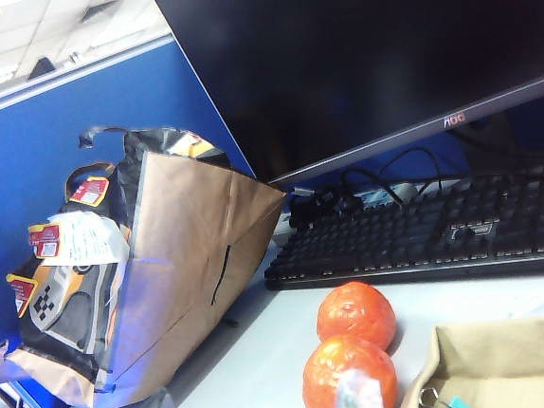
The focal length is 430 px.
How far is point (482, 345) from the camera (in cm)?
32.3
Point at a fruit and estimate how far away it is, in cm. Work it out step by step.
Pixel: (355, 308)
Edge pixels: (319, 308), (395, 319)
Apparent size = sqrt((395 - 319)^2 + (319 - 308)^2) = 77 px
True size ≈ 7.2 cm
Depth = focal length * true size / apparent size = 430 * 7.2 / 77 = 40.2 cm
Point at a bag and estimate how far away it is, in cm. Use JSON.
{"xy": [111, 324], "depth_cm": 46.2}
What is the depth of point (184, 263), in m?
0.49
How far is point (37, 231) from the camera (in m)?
0.61
